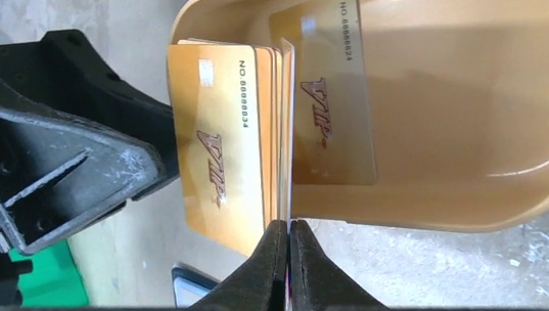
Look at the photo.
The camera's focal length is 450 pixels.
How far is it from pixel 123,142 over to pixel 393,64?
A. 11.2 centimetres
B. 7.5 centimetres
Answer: A. 11.2 centimetres
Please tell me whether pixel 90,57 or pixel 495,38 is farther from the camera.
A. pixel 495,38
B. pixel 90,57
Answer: B. pixel 90,57
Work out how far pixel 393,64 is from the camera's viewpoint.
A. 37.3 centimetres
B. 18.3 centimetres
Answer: B. 18.3 centimetres
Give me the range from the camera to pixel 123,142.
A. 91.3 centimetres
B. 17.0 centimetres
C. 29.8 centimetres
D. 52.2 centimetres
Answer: B. 17.0 centimetres
